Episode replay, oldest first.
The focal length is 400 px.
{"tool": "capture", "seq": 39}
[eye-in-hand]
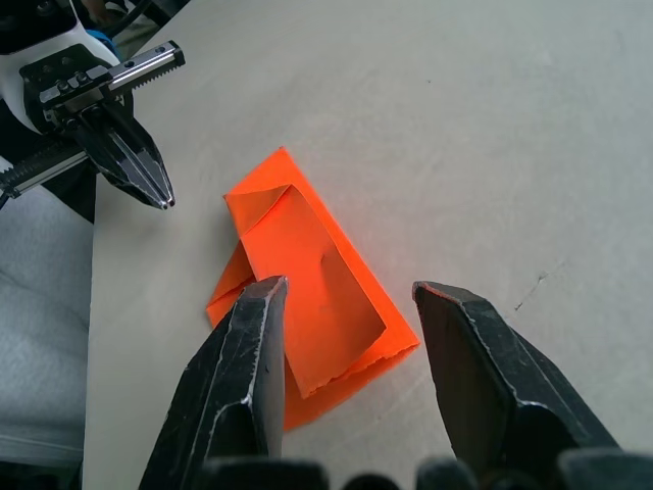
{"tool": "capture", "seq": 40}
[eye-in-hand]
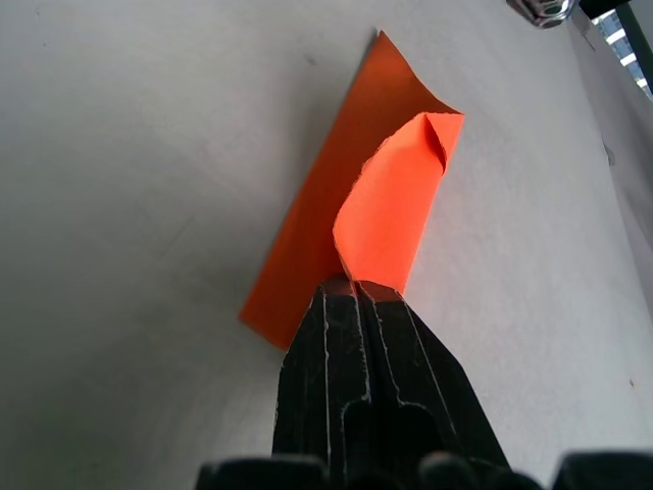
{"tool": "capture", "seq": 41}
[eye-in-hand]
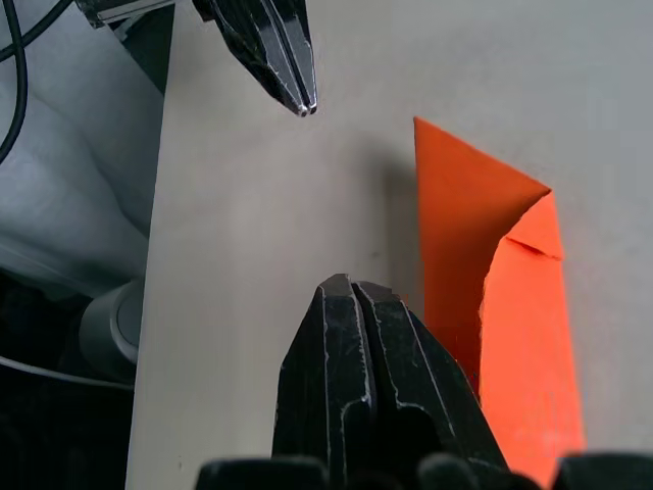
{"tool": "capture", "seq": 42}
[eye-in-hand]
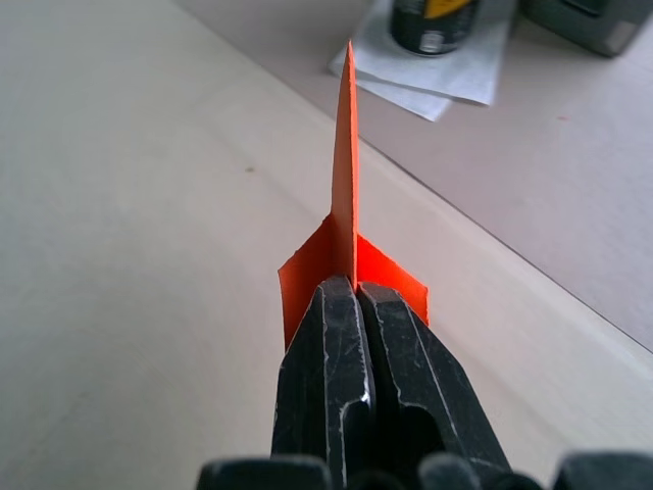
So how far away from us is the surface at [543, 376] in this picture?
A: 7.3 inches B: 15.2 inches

A

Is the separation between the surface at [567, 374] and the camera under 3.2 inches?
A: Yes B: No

B

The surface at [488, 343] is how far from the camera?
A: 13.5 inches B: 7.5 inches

B

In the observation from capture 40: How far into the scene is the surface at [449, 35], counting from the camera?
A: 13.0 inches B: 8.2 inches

B

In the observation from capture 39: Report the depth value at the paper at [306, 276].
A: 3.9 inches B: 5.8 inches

B

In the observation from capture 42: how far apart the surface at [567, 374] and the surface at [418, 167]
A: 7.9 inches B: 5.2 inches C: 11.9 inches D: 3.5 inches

B

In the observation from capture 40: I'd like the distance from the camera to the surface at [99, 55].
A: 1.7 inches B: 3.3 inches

B

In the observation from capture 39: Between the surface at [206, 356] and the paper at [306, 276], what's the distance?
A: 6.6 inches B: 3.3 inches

B

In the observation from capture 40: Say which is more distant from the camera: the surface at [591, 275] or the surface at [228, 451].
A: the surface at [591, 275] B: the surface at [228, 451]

A

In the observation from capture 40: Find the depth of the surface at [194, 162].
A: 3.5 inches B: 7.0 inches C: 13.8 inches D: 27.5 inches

A

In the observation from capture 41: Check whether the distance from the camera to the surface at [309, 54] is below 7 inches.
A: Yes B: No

A

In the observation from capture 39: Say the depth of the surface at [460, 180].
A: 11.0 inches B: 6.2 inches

B

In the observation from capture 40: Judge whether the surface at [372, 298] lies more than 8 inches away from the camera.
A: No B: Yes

A

